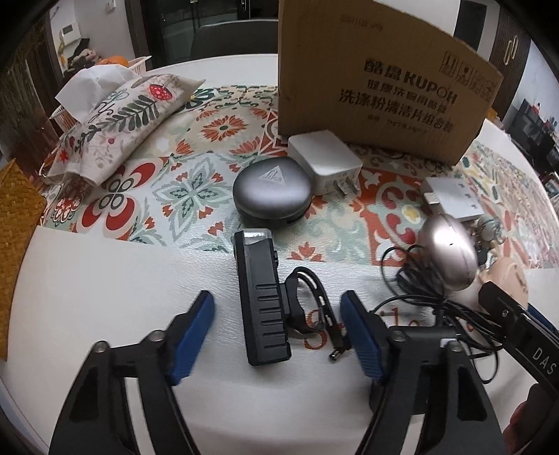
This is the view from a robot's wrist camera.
[INFO] nearest pick (the tabletop seen at (105, 280), the black bike light seen at (262, 298)): black bike light
[INFO] distance from camera to pixel (118, 312) (cm): 11.4
[INFO] camera range to pixel (372, 246) (cm): 14.2
[INFO] straight-line distance the black bike light seen at (262, 298) to the tabletop seen at (105, 280) (cm): 12.9
[INFO] sensor-to-pixel (270, 306) distance (cm): 9.6
[INFO] viewer distance to pixel (393, 280) (cm): 13.0
[INFO] pixel (248, 113) depth estimate (cm): 22.9
[INFO] pixel (324, 206) depth from viewpoint (cm): 15.8
